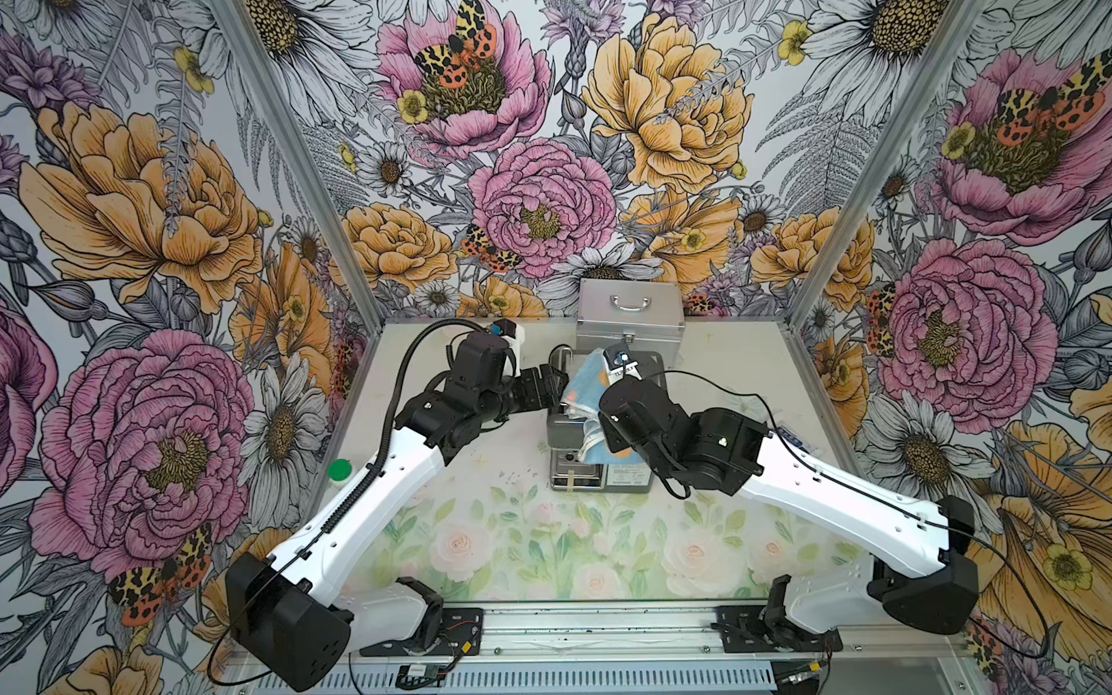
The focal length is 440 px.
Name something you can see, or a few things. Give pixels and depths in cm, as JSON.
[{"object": "silver aluminium case", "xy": [636, 315], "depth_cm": 104.3}, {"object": "aluminium front rail", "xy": [550, 636], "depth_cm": 76.5}]
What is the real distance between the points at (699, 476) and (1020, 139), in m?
0.723
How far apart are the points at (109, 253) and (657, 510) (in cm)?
93.5
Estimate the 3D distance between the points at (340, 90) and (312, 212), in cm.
26.7
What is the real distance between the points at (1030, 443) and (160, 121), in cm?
132.0
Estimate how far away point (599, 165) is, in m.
0.939
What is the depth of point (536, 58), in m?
0.792
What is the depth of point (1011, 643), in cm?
67.2
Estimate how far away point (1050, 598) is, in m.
0.619
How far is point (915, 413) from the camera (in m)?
0.852
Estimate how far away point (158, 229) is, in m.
0.602
